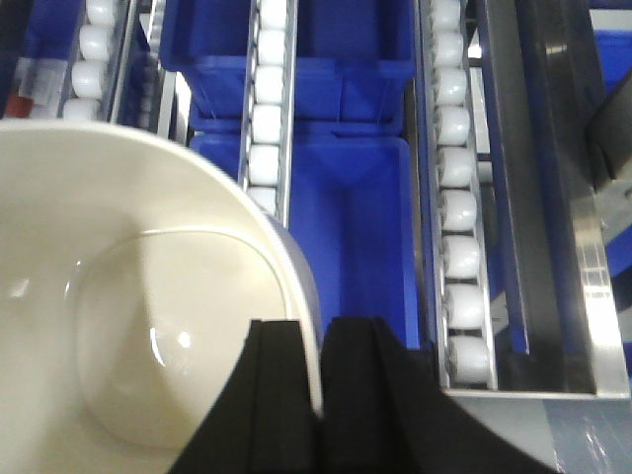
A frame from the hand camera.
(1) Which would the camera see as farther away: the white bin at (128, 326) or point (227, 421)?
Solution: white bin at (128, 326)
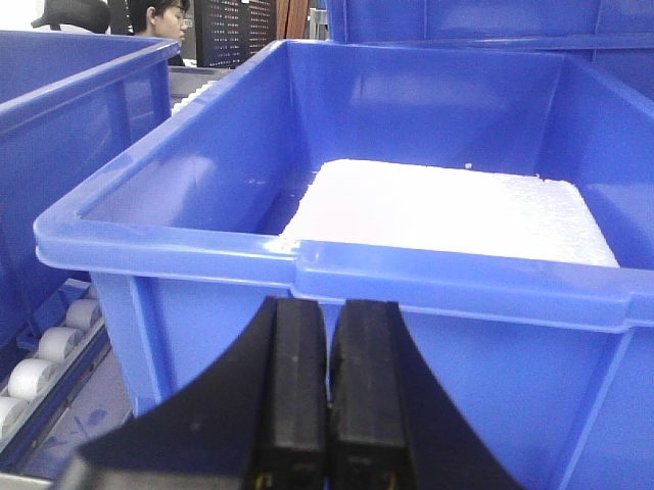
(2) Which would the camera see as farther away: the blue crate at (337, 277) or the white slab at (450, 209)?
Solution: white slab
